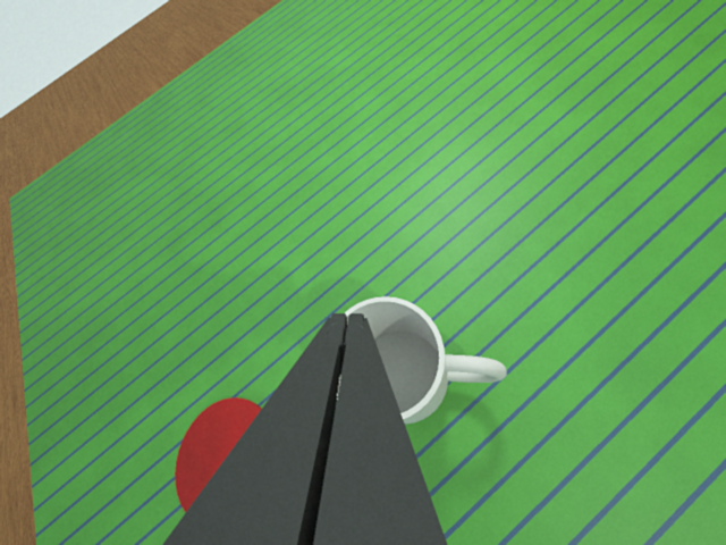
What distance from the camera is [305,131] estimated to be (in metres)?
0.426

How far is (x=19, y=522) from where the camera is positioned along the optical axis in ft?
3.876

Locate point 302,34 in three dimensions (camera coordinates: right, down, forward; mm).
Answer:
(-104, -409, 540)

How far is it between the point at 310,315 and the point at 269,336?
45 millimetres

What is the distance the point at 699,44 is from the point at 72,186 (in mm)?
858

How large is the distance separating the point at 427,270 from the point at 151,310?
313mm

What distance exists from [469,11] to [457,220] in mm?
351

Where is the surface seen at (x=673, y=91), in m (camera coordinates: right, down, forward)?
(0.300, -0.175, 0.304)

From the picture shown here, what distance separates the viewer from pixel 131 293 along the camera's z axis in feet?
1.249

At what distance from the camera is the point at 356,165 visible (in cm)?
37.3

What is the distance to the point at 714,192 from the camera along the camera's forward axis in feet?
0.835

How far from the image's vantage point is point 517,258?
0.274 meters

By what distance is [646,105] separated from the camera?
305 millimetres

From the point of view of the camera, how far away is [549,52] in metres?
0.369

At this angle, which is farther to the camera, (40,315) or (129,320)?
(40,315)

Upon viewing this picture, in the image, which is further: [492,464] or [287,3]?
[287,3]

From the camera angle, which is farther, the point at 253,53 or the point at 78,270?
the point at 253,53
